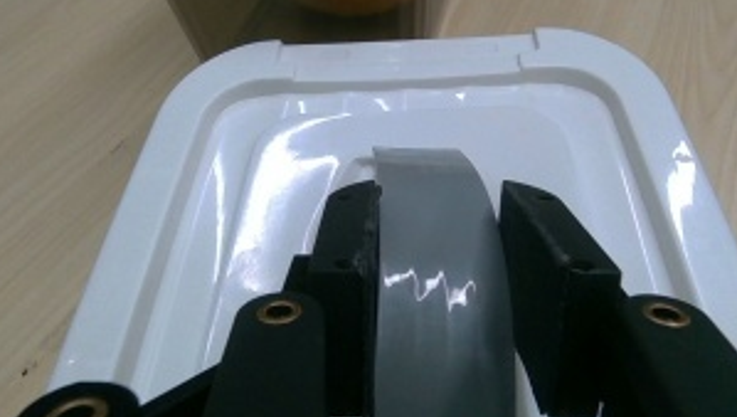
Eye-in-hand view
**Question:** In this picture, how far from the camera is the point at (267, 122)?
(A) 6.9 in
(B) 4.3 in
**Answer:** A

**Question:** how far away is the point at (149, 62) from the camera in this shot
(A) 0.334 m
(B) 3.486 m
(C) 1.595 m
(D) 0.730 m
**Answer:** A

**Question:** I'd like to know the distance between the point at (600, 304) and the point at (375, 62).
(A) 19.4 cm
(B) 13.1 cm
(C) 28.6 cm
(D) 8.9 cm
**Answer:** B

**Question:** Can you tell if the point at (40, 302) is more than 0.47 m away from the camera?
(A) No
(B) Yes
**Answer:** A

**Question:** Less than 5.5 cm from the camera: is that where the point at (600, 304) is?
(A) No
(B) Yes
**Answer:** A

